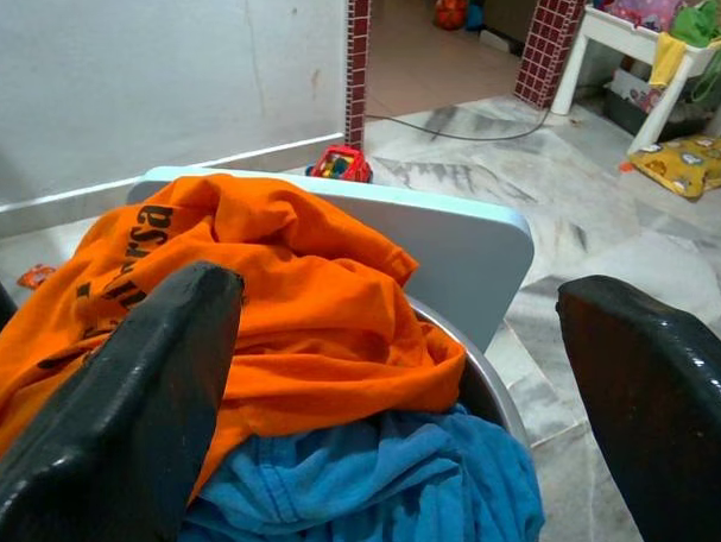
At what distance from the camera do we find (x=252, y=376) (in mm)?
223

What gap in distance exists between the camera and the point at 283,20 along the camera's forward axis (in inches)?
48.74

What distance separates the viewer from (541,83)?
180.3 cm

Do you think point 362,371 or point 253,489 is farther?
point 362,371

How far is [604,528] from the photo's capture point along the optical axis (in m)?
0.801

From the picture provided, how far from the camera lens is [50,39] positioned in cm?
104.7

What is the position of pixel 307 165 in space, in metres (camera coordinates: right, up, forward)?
(-0.168, 0.328, 1.512)

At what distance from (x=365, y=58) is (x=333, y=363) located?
4.307 feet

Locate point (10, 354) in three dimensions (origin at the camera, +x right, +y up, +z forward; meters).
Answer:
(-0.184, -0.044, 0.254)

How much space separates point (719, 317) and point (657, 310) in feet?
4.354

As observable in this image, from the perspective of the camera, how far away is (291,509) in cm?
20.7

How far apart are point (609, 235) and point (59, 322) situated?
1370 mm

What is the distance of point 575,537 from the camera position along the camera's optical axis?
2.591ft

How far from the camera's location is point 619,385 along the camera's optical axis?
80 millimetres

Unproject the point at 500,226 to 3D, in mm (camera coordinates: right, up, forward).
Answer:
(113, 36, 390)

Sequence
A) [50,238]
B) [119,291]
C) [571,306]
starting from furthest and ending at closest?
[50,238] → [119,291] → [571,306]

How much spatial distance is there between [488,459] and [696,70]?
5.430 ft

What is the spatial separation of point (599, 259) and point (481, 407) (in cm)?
108.2

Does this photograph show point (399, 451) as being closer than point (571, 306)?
No

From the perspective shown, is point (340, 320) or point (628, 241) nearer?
point (340, 320)

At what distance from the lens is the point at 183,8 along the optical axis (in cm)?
112.6

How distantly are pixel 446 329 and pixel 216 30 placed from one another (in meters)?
1.127

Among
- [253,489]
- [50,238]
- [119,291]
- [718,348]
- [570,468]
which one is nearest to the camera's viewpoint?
[718,348]
